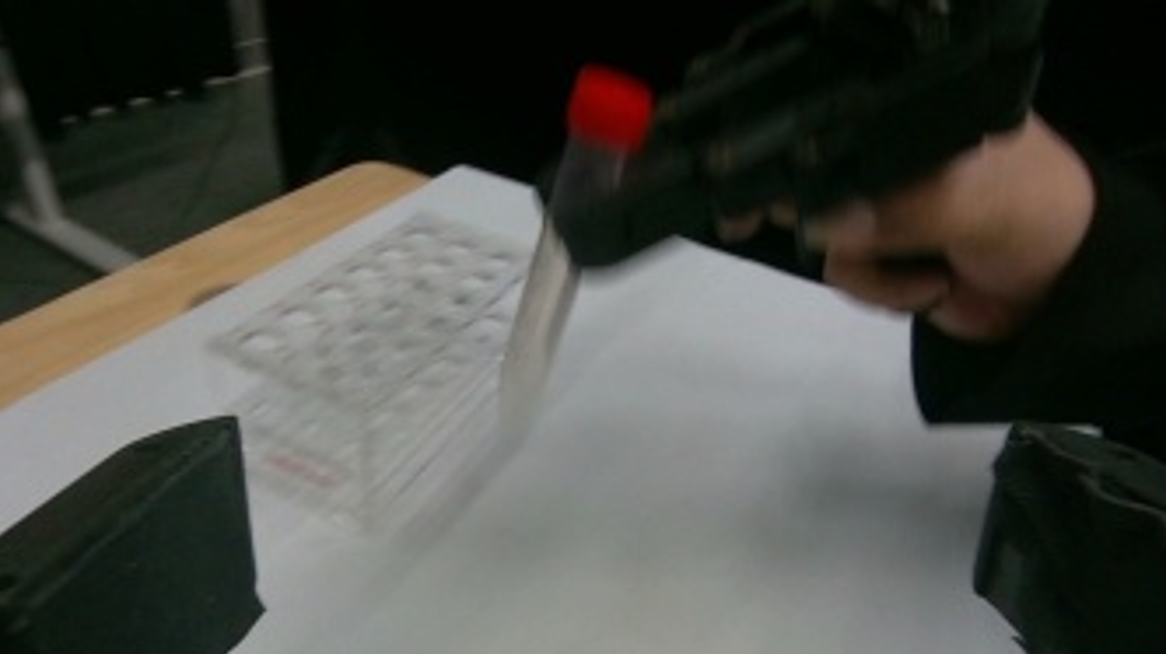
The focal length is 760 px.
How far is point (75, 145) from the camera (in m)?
2.02
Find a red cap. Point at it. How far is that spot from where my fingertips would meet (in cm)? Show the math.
Where the fingertips would meet: pixel (607, 471), depth ≈ 11.4 cm
Red cap: pixel (611, 99), depth ≈ 19.7 cm
Forward = object depth - fingertip depth = 19.7 - 11.4 = 8.3 cm
Right of the fingertips ≈ 0.8 cm
Down from the fingertips ≈ -9.1 cm
Distance = √(forward² + right² + down²) = √(8.3² + 0.8² + (-9.1)²) = 12.3 cm
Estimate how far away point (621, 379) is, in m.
0.45
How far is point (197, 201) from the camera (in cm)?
184.5
